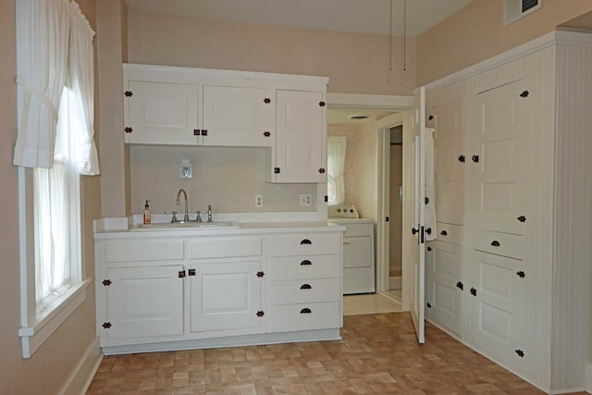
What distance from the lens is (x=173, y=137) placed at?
3557mm

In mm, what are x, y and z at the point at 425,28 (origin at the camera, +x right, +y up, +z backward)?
(1239, 1614, -4203)

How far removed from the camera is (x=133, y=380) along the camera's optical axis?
296cm

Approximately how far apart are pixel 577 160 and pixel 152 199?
3240 millimetres

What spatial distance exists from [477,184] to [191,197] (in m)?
2.41

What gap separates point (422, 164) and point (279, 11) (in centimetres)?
178

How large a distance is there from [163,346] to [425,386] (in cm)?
197

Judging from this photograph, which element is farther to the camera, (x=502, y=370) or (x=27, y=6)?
(x=502, y=370)

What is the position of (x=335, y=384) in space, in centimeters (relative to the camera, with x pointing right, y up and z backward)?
(26, -124, -293)

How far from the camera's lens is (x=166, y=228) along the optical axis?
356 cm

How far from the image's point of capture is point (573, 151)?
2.78 m

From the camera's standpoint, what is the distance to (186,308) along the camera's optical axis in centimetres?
342

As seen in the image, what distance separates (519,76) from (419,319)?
6.58 ft

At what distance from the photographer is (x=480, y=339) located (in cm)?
344

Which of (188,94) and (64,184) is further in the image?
(188,94)

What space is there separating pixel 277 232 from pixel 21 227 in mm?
2025

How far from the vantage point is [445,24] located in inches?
157

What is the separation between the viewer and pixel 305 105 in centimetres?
383

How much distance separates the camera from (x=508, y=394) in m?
2.77

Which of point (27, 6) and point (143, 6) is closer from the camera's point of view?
point (27, 6)

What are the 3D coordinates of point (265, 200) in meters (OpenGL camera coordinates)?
(-0.29, -0.03, -4.14)

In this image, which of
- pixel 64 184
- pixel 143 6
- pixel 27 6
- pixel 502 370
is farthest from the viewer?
pixel 143 6

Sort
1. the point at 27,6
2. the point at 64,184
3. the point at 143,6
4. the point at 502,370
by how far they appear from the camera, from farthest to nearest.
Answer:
1. the point at 143,6
2. the point at 502,370
3. the point at 64,184
4. the point at 27,6
